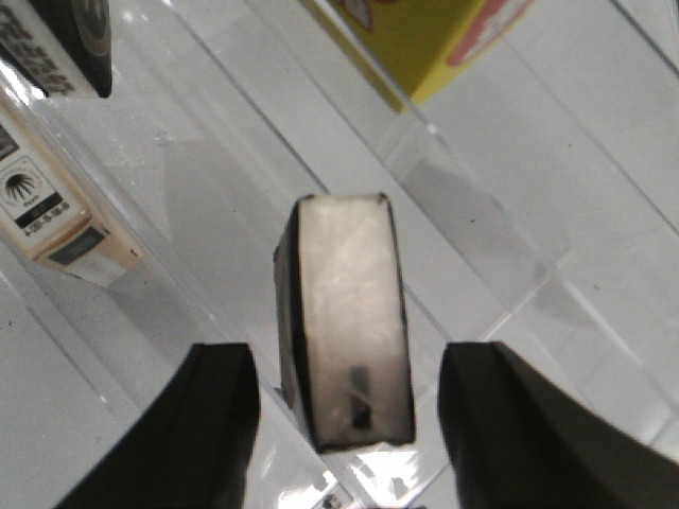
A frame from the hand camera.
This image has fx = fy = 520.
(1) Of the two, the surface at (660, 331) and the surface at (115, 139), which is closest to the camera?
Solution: the surface at (115, 139)
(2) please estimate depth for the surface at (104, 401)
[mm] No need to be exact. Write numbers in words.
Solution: two hundred thirty-eight millimetres
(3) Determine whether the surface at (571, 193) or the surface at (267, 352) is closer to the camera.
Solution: the surface at (267, 352)
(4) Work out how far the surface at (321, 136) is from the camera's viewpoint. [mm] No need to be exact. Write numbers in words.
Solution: two hundred seventy-nine millimetres
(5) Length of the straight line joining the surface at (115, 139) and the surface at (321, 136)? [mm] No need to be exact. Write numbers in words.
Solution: one hundred three millimetres
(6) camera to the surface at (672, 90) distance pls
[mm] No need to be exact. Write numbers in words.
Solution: three hundred twenty-eight millimetres
